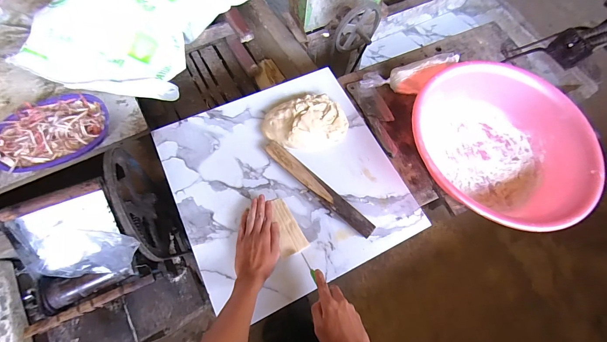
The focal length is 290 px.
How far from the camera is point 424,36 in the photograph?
2.155 m

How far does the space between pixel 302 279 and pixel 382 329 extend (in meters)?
0.995

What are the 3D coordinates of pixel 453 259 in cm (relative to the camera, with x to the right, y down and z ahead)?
(79.1, 46.5, 152.6)

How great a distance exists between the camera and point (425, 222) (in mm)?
662

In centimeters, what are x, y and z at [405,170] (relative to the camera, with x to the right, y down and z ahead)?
(25.6, -0.1, 72.6)

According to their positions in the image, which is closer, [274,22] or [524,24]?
[274,22]

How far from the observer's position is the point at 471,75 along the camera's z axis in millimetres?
848

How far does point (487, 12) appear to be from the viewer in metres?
2.120

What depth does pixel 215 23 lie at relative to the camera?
113.3 cm

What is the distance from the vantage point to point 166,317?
74.8cm

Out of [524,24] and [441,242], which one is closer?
[441,242]

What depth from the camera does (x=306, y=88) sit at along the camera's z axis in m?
0.786

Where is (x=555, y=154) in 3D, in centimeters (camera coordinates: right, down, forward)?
(62.8, -4.1, 71.8)

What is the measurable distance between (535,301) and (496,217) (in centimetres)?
137.4

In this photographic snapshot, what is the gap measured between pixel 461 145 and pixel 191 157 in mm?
687

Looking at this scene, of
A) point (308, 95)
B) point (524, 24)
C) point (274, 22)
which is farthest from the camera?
point (524, 24)

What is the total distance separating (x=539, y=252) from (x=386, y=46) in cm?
155.1

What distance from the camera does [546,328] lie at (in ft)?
4.790

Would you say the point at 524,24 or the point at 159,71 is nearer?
the point at 159,71

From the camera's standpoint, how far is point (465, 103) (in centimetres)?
81.9

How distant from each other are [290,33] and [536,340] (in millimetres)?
1871

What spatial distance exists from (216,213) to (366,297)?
1.052 meters

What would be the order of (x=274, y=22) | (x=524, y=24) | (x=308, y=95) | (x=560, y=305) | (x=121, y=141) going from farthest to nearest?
(x=524, y=24)
(x=560, y=305)
(x=274, y=22)
(x=121, y=141)
(x=308, y=95)
